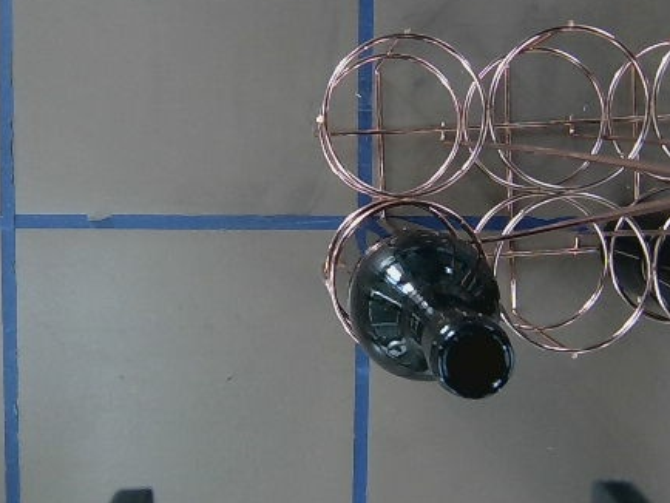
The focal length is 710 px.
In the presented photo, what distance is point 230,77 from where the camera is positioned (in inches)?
18.83

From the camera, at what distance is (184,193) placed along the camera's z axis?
19.09 inches

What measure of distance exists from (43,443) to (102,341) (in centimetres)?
8.4

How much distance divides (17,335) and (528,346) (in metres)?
0.355

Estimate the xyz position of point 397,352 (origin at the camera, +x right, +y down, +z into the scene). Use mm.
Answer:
(28, 46, 324)

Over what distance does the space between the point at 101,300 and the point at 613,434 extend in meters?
0.371

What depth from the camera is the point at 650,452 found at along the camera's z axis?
514 mm

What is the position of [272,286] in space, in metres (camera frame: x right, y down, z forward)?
(-0.043, 0.024, 0.493)

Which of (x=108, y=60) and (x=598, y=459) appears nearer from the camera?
(x=108, y=60)

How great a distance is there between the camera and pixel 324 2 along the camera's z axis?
47.5cm

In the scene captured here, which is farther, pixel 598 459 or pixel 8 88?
pixel 598 459

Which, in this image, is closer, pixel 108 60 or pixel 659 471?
pixel 108 60

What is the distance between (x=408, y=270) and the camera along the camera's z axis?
1.074ft

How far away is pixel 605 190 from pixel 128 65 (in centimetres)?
33.7

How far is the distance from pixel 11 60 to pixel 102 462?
0.929ft

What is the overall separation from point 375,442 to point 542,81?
275 millimetres

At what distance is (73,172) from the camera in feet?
1.577

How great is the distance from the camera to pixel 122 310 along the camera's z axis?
0.491m

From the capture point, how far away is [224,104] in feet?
1.575

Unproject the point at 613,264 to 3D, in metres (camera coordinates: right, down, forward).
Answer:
(0.180, 0.008, 0.466)

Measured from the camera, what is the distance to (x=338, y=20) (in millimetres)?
477
